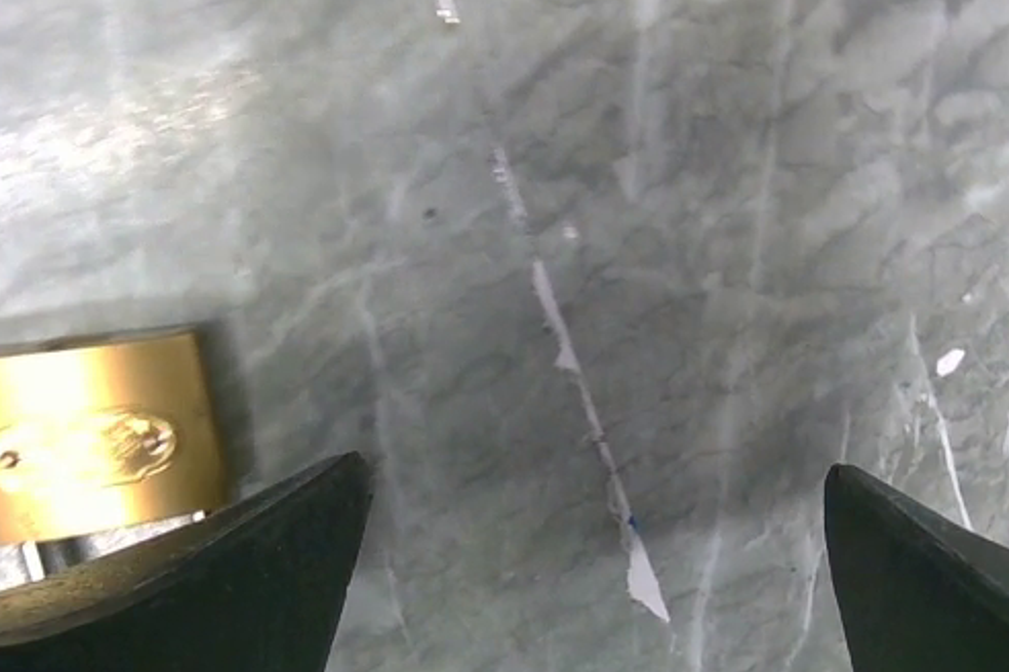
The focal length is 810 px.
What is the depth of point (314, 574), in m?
0.13
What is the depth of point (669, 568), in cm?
18.0
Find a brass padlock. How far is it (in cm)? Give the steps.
Position in the image: (95, 437)
Opposite edges: (73, 341), (106, 528)
Size in pixels = sqrt((106 - 73)**2 + (528 - 341)**2) = 190 px
Real size ~ 3.1 cm
Distance = focal length * real size / size in pixels = 810 * 3.1 / 190 = 13.2 cm
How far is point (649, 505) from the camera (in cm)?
17.4
